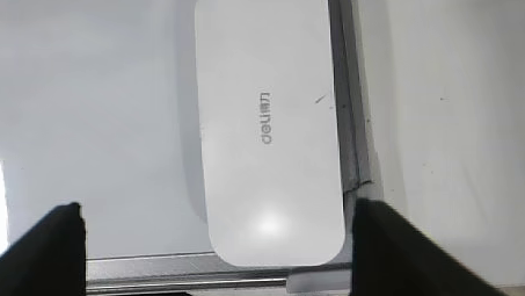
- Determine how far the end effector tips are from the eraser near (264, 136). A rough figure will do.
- From the end effector fingertips to the eraser near (264, 136) it is 14 cm.
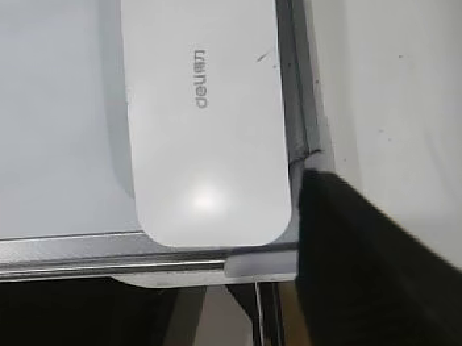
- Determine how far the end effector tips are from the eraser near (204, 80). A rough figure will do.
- From the end effector fingertips to the eraser near (204, 80) it is 14 cm.
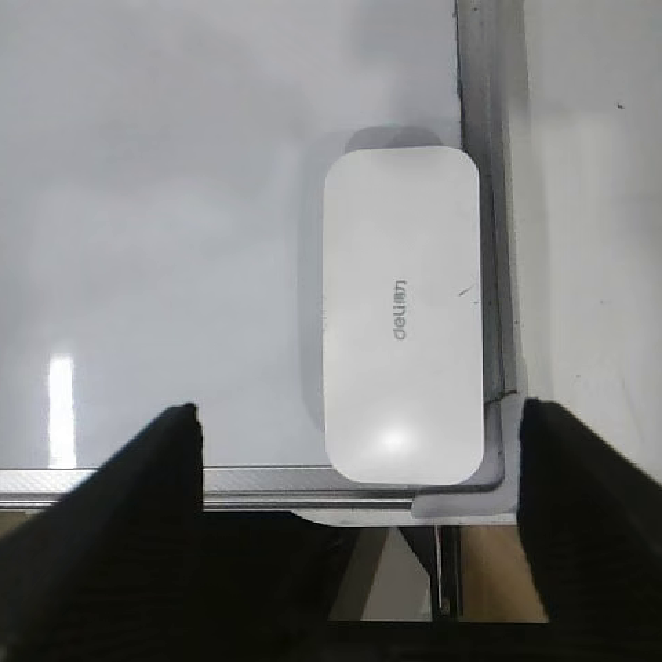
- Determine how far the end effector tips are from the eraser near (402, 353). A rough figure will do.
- From the end effector fingertips to the eraser near (402, 353) it is 15 cm.
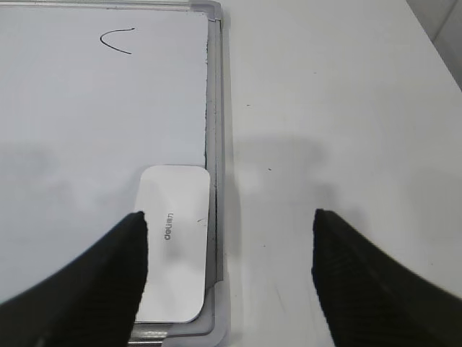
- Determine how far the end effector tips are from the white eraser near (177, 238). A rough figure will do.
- From the end effector fingertips to the white eraser near (177, 238) it is 17 cm.
